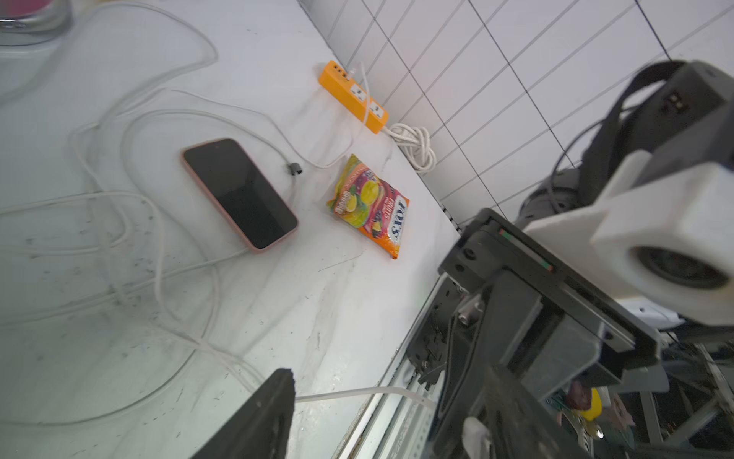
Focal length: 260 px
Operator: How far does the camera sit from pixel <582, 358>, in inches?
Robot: 4.4
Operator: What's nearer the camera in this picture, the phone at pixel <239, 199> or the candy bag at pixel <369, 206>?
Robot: phone
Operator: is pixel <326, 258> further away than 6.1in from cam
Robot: yes
